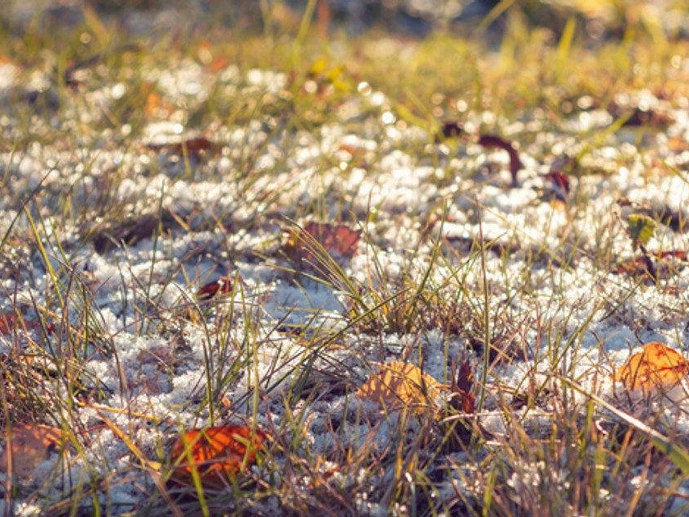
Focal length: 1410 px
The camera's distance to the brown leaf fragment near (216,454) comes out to 28.2 inches.
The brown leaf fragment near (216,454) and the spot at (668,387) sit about 9.8 inches from each other.
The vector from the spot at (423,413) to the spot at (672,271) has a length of 10.3 inches.
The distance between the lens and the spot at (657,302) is 35.5 inches.
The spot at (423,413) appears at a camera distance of 29.9 inches.
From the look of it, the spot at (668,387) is 30.5 inches from the camera.
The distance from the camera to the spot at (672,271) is 37.4 inches.
